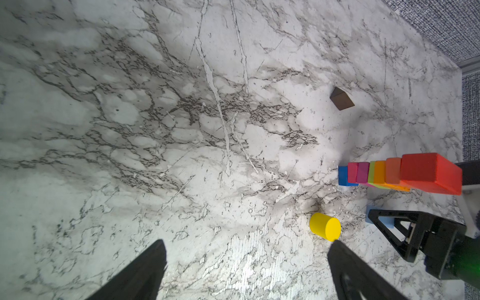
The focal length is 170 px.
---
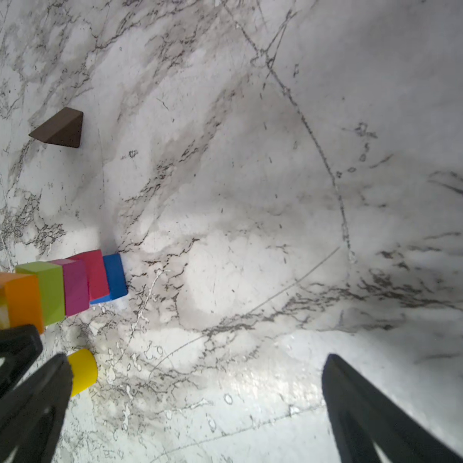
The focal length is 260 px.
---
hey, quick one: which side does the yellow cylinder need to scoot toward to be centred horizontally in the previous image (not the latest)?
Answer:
Left
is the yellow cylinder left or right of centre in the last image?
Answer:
Left
